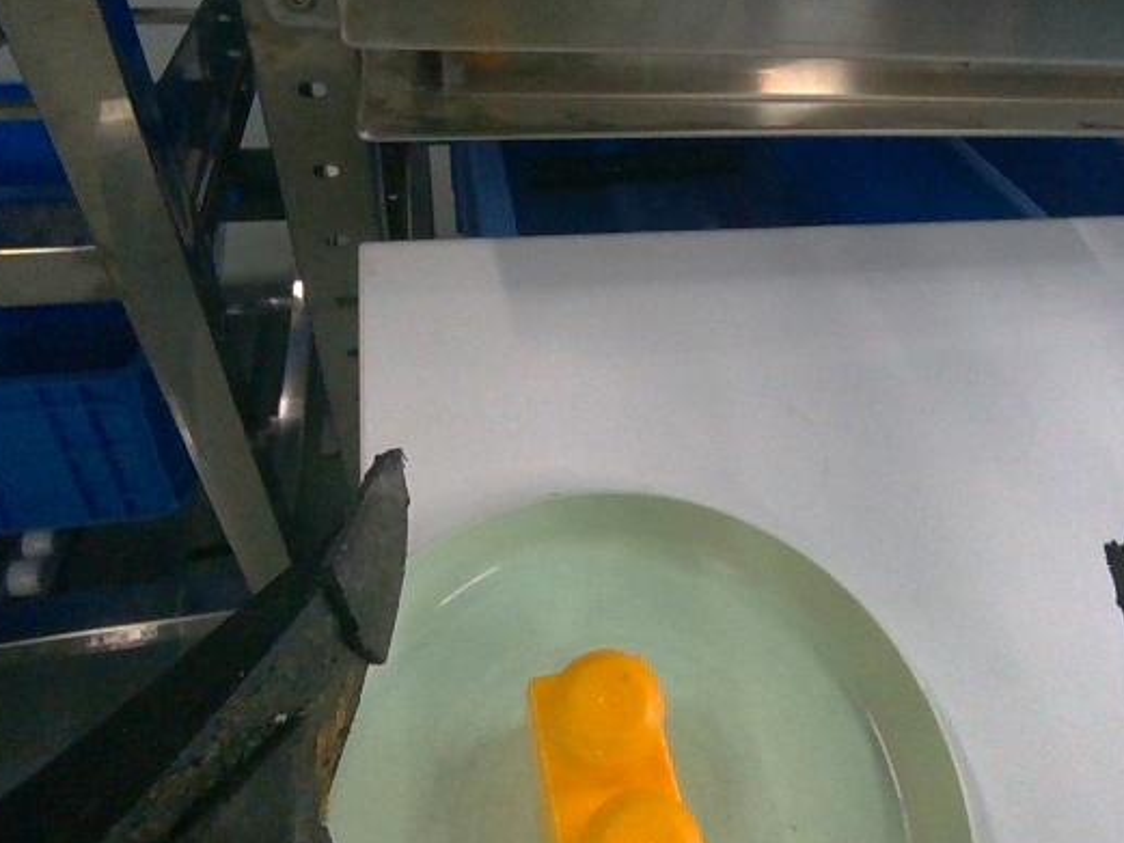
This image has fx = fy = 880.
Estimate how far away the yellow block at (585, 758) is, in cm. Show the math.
Real span ~ 3.1 cm
Edges: (535, 766), (668, 746)
Span in the image = sqrt((668 - 535)**2 + (766 - 746)**2) = 134 px
Distance = focal length * real span / span in the image = 880 * 3.1 / 134 = 20.4 cm
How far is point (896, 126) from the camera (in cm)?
34.5
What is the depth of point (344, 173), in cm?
46.4
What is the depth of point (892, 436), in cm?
35.0
